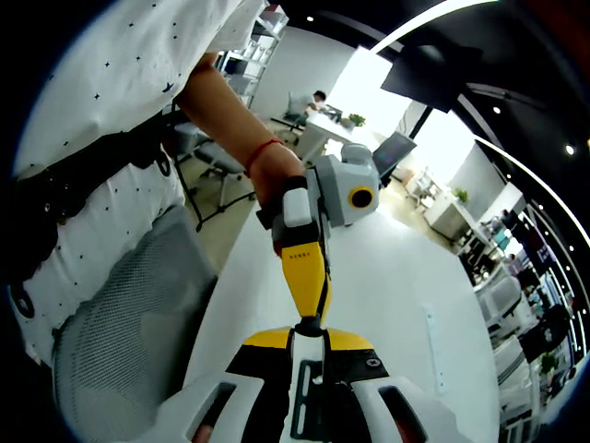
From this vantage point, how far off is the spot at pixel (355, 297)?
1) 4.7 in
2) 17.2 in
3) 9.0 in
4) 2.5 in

2)

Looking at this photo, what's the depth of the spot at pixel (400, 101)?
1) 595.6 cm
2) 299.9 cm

2)

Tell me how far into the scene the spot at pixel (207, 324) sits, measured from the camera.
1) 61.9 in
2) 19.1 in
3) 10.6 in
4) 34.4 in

3)

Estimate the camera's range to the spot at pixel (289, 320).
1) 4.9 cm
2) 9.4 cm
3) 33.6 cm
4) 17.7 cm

3)

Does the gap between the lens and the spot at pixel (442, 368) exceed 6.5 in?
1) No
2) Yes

2)

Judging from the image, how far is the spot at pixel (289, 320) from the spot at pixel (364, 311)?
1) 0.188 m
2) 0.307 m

1)

